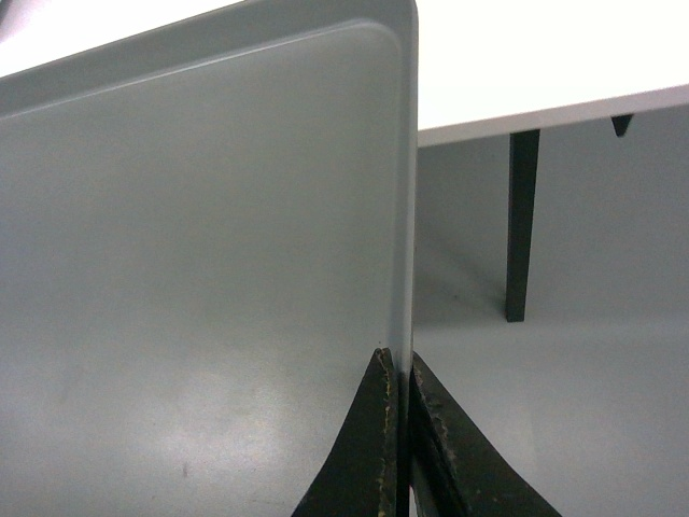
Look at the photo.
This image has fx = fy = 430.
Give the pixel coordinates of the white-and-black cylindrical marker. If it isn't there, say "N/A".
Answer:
N/A
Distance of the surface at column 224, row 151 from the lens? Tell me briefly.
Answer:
It's 16.7 cm away.
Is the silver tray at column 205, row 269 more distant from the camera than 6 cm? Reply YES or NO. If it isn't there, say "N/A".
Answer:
YES
